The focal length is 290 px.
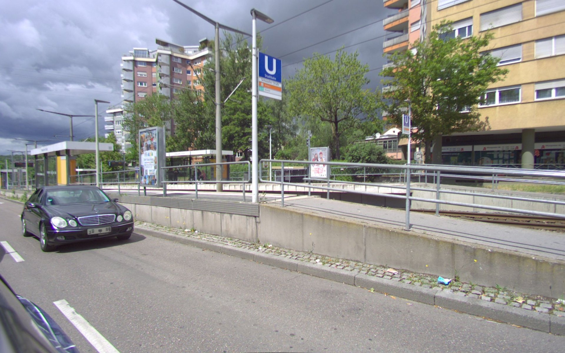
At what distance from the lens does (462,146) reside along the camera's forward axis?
2558 cm

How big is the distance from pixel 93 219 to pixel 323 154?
13.3 meters

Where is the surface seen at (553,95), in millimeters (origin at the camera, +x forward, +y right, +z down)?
(19191, 18012, -5114)

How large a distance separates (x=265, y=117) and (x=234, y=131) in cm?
611

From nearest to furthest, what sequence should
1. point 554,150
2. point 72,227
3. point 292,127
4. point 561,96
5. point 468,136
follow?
1. point 72,227
2. point 561,96
3. point 554,150
4. point 468,136
5. point 292,127

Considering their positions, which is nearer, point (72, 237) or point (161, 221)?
point (72, 237)

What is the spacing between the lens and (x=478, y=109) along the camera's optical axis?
22.0 m

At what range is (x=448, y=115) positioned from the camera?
1982 cm

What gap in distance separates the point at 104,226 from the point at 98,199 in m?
1.83

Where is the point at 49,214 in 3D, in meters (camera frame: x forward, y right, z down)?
(6.87, -5.35, 0.88)

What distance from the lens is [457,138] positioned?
1026 inches

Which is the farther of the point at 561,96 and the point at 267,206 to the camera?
the point at 561,96

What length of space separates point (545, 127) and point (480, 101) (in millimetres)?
6805

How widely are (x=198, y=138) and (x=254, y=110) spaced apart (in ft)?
154

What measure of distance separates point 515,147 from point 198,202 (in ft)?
86.7

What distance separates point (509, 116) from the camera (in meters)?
20.7

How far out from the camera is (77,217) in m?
6.94

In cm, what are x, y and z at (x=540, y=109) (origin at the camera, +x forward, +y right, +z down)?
(1956, 1750, -429)

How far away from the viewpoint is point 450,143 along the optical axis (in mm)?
26174

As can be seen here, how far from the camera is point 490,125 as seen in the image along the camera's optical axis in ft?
70.5

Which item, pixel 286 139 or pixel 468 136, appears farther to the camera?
pixel 286 139

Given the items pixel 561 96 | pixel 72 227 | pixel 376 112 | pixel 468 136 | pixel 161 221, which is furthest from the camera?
pixel 376 112

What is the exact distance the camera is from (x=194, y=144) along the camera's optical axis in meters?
48.8
